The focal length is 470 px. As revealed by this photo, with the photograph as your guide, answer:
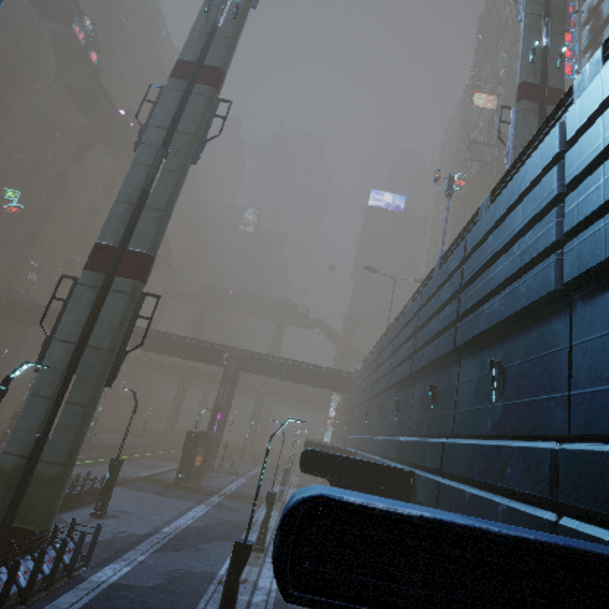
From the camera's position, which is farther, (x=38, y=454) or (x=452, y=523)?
(x=38, y=454)

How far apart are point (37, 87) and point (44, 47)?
27.8 ft

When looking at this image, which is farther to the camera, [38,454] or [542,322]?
[38,454]

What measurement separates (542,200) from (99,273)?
1503 centimetres

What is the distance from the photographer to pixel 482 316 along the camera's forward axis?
36.8ft

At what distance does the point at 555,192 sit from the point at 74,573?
17.7 metres

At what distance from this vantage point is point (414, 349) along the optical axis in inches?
764

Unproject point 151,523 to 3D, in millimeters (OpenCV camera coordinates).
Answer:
(-7157, 10273, 25196)

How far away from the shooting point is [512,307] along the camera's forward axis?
367 inches

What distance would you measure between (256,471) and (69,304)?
159 feet

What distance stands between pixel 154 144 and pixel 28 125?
64.6 m

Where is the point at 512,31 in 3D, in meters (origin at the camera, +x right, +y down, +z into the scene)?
(29.31, -38.41, 58.93)

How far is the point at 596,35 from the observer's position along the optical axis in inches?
1256

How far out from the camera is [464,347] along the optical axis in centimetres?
1254

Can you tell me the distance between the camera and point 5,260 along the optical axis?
70.7 metres

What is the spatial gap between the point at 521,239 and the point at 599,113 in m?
3.01

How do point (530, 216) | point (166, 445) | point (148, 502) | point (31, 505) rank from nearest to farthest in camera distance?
point (530, 216) < point (31, 505) < point (148, 502) < point (166, 445)

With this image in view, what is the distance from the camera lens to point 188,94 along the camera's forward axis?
64.3ft

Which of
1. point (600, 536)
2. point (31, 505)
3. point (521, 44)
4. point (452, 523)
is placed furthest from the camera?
point (521, 44)

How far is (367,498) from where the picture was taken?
397 cm

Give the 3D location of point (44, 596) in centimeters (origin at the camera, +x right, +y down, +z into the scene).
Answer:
(-686, 768, 1463)

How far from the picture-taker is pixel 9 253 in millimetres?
71054

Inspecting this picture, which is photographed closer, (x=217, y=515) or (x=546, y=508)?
(x=546, y=508)
